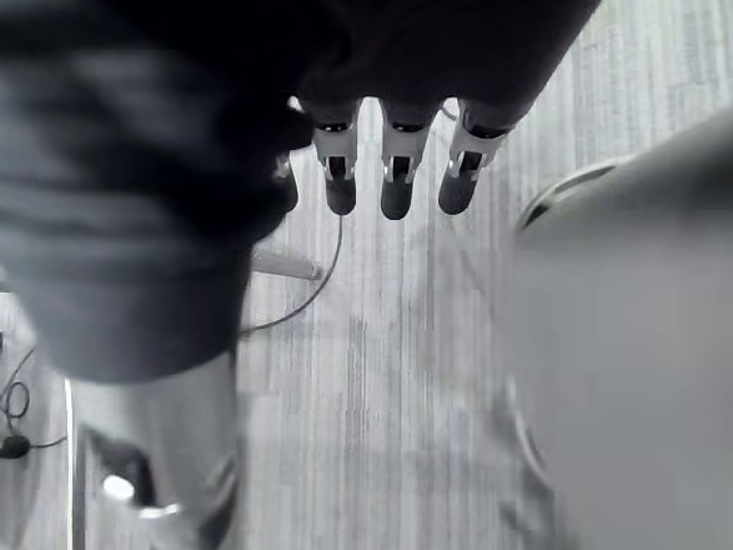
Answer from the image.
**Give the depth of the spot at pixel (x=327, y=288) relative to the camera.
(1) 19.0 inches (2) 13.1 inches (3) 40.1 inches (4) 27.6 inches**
(4) 27.6 inches

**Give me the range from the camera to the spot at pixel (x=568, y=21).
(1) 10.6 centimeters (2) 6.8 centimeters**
(2) 6.8 centimeters

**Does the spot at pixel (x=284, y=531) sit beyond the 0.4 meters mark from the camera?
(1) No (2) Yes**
(2) Yes

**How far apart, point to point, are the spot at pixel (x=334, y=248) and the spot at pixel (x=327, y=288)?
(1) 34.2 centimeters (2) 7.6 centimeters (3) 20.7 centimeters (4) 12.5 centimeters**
(2) 7.6 centimeters

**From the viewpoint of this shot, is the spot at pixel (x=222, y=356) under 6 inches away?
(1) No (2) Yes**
(2) Yes

